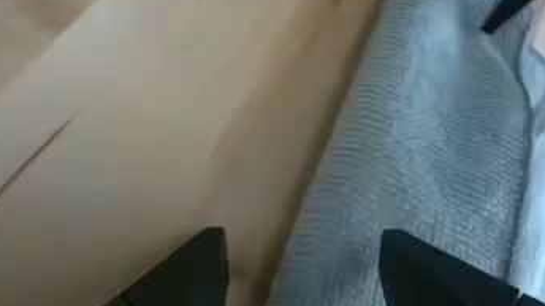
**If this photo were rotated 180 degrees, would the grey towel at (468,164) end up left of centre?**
yes

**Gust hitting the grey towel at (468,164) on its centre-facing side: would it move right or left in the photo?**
right

